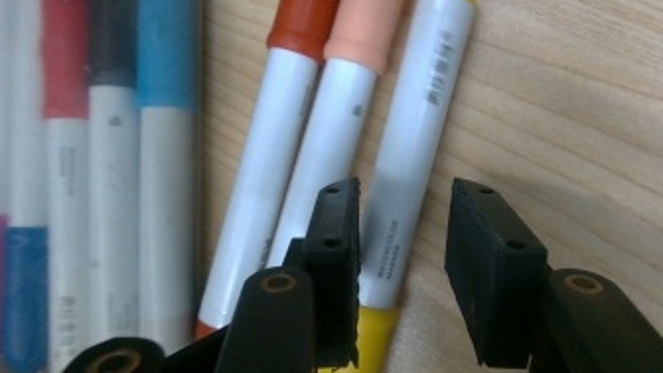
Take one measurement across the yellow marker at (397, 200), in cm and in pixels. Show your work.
Actual size ≈ 1.4 cm
Opposite edges: (368, 193), (420, 206)
Size in the image = √((420 - 368)² + (206 - 193)²) = 54 px
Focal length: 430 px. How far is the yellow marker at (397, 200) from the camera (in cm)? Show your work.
Depth = focal length × actual size / size in the image = 430 × 1.4 / 54 = 11.1 cm
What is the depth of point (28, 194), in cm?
13.5
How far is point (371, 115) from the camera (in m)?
0.126
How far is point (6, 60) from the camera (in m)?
0.138
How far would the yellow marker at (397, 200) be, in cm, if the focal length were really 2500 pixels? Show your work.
Depth = focal length × actual size / size in the image = 2500 × 1.4 / 54 = 64.8 cm
